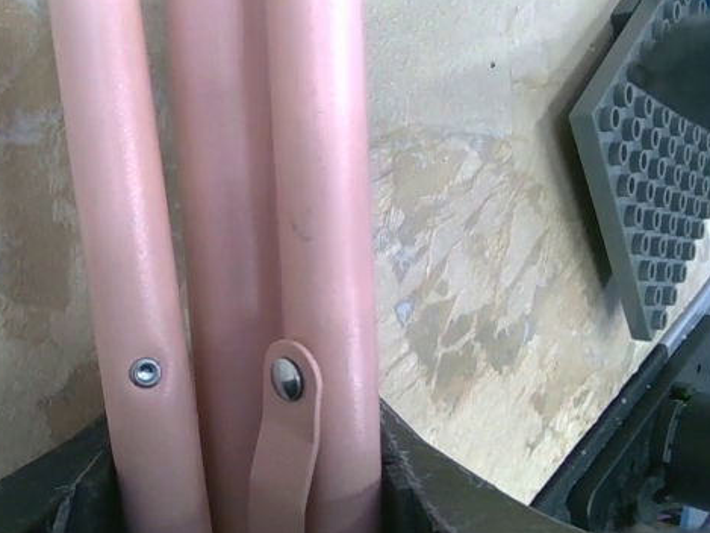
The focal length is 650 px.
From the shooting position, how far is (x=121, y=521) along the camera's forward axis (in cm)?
9.9

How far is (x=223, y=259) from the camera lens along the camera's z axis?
100mm

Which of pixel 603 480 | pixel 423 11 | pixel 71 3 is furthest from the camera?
pixel 603 480

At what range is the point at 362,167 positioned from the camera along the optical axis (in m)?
0.092

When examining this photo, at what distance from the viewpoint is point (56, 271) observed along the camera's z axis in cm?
12.8

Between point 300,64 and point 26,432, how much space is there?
0.093 meters

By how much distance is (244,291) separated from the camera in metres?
0.101

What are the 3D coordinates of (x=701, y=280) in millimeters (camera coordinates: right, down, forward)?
(223, 10, 443)

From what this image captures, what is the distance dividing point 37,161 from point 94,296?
4.7cm

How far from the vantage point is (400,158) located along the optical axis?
206 millimetres

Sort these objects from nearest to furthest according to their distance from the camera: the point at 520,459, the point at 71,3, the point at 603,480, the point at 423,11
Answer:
the point at 71,3 < the point at 423,11 < the point at 520,459 < the point at 603,480

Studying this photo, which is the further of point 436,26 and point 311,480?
point 436,26

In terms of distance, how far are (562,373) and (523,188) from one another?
9.4cm

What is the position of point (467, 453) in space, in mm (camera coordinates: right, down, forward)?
(42, 71, 250)

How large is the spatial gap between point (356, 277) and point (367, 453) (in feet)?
0.085

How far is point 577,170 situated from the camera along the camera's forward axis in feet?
0.974

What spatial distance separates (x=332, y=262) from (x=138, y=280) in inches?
1.11

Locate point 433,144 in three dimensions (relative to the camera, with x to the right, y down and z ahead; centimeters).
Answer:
(2.5, -4.0, 21.8)

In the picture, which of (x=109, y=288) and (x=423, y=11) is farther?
(x=423, y=11)

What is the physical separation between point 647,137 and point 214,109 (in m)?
0.242

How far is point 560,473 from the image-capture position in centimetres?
31.2

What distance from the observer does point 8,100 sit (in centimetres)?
11.8
